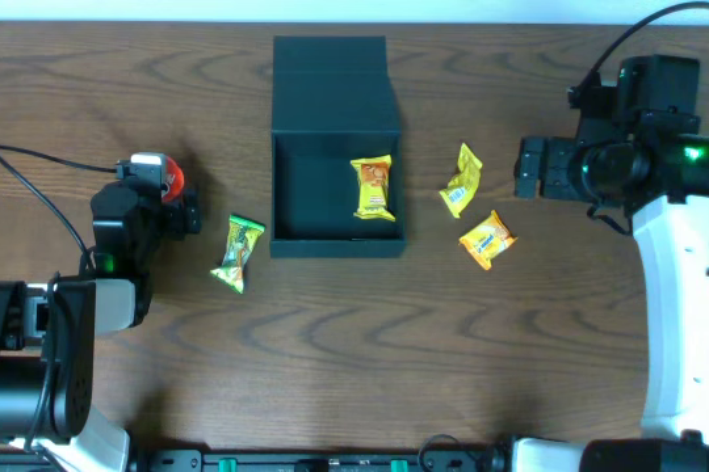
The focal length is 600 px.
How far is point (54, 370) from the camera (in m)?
0.467
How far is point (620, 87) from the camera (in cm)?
54.6
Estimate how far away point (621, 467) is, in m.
0.431
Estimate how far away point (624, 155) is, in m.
0.485
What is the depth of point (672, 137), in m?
0.467
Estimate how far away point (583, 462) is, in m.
0.488
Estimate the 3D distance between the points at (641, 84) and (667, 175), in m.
0.119
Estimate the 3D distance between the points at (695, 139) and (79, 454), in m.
0.594
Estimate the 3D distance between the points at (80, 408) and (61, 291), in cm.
9.6
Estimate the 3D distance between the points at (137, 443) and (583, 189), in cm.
58.0
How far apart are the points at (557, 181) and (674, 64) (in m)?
0.164
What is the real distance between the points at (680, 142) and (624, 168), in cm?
4.2
